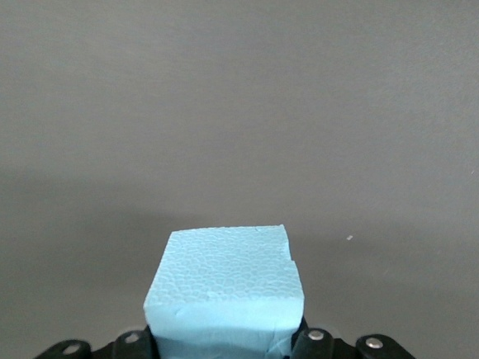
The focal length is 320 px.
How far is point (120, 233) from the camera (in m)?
0.314
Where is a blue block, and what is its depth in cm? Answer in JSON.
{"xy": [223, 305], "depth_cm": 11.6}
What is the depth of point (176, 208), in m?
0.308
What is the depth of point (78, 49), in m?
0.279
